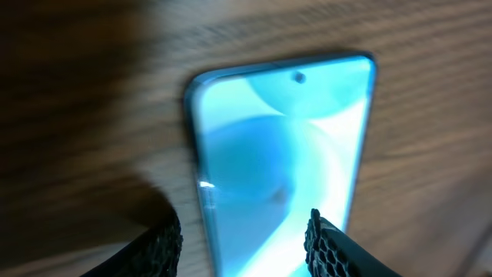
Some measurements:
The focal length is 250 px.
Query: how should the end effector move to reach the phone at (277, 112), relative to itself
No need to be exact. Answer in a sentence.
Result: The fingertips will meet the phone at (277, 112) after a gripper-frame move of 1 cm right, 4 cm up and 2 cm forward.
